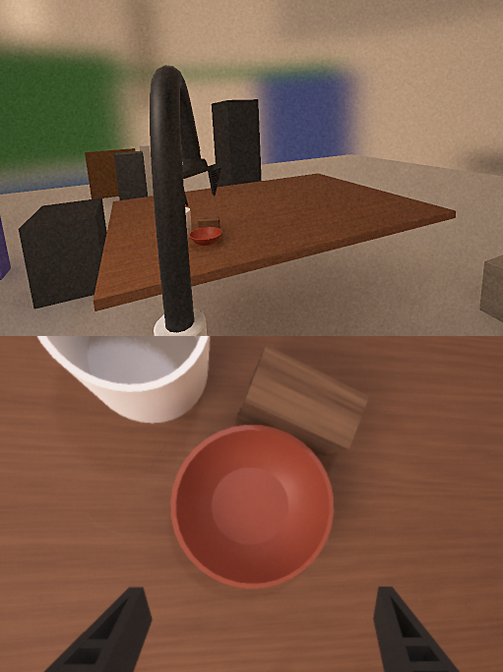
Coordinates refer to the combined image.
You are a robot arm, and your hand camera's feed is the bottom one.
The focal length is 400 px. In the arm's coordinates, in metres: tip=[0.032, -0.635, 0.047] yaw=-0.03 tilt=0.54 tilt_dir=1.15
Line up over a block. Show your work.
Block: pixel (303, 402)
Going straight down, the gripper lands at: (231, 545)
Error right in the image ≈ 0.038 m
Error up in the image ≈ 0.086 m
Image right, in the arm's axes = (cos(yaw), sin(yaw)) = (cos(-0.03), sin(-0.03)) = (1.000, -0.030)
Image up, in the arm's axes = (-sin(yaw), cos(yaw)) = (0.030, 1.000)
Move = error right * image right + error up * image up = 0.038 * (1.000, -0.030) + 0.086 * (0.030, 1.000) = (0.041, 0.085) m
New position = tip + move = (0.032, -0.635) + (0.041, 0.085) = (0.073, -0.550) m
Distance to move = sqrt(0.041^2 + 0.085^2) = 0.094 m
Already lined up (within 0.02 m)? 0.094 >= 0.02, so no
